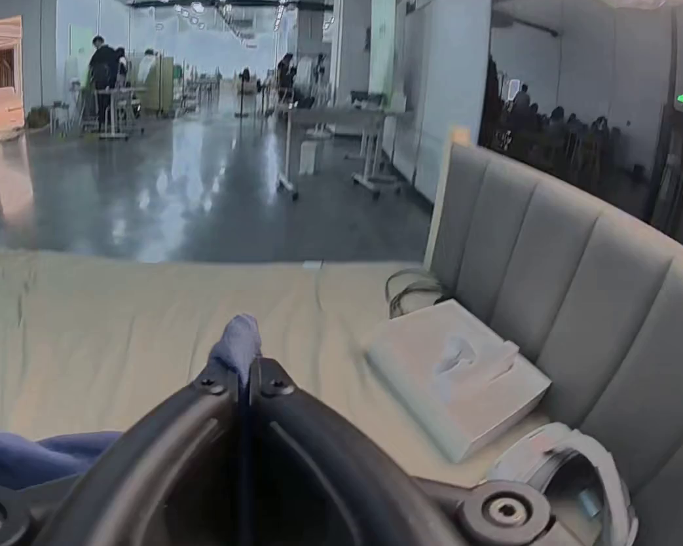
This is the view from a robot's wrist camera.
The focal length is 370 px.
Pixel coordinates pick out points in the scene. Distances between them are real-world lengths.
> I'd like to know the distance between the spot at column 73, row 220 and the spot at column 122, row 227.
Approx. 42 cm
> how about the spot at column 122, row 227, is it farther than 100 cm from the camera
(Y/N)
Y
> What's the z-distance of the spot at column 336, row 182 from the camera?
Approx. 360 cm
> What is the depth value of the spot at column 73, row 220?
Approx. 207 cm
